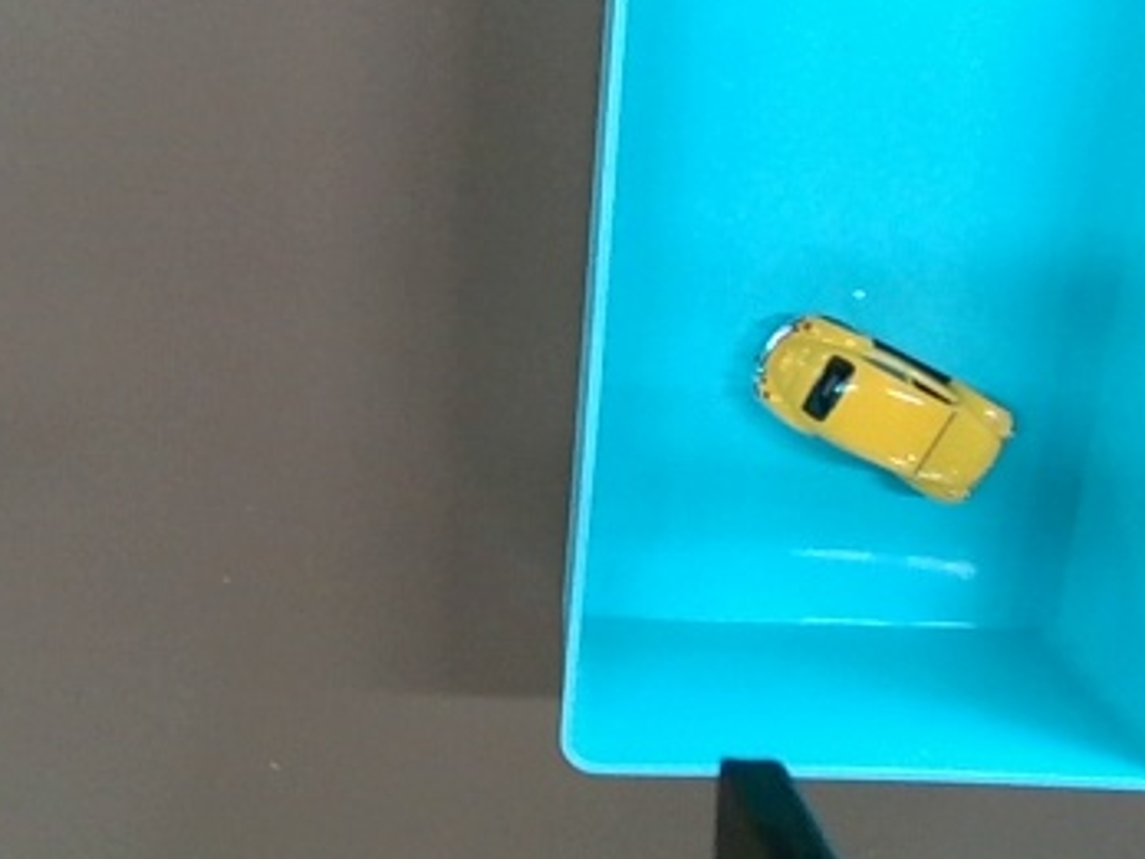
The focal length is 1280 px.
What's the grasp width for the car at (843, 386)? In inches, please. About 1.8in across.
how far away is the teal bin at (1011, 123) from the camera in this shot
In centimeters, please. Around 50.5cm.
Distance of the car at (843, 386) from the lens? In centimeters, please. The car at (843, 386) sits about 49.7cm away.
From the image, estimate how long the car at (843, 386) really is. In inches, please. I'd say 3.9in.
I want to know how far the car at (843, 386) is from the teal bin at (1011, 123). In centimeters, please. The distance is about 12.6cm.
